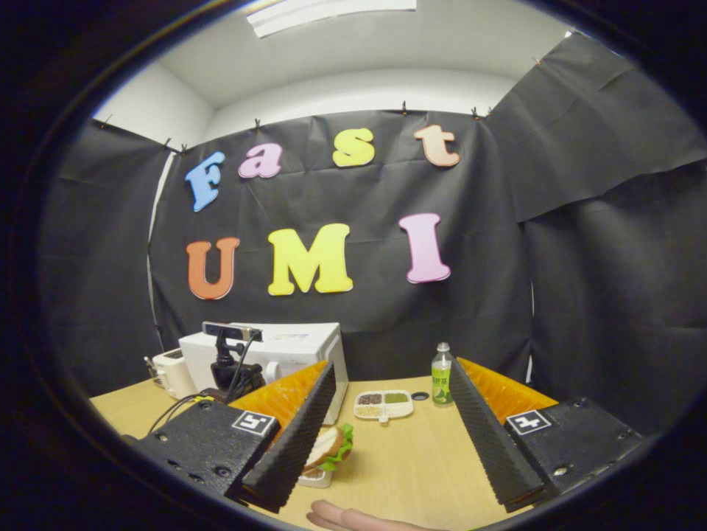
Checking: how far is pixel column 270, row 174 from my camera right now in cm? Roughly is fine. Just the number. 98
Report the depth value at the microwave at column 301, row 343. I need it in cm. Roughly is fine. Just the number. 52
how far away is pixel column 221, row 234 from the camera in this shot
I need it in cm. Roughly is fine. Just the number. 94
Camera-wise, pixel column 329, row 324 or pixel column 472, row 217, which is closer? pixel column 329, row 324
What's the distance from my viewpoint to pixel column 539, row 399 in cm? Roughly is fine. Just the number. 6
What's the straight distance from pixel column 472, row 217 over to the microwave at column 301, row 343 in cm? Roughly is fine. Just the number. 80
